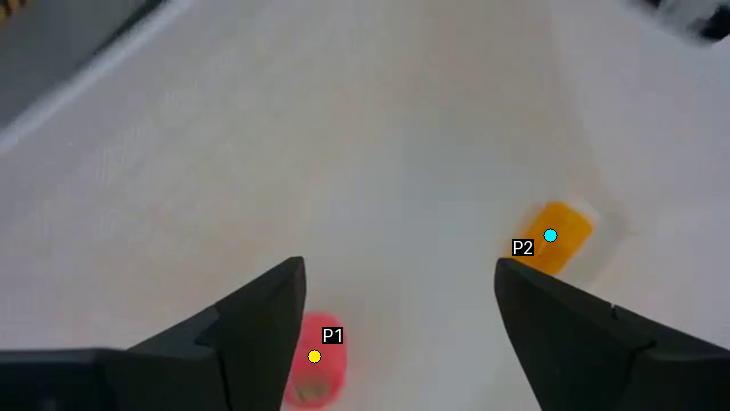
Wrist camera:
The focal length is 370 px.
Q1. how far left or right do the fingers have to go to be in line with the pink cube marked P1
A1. 5.9 centimeters to the left.

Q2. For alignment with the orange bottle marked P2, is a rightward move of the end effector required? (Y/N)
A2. Y.

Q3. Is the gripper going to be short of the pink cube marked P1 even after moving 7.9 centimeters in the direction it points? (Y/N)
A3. Y.

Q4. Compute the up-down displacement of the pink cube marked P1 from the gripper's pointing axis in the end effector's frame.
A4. 17.9 centimeters down.

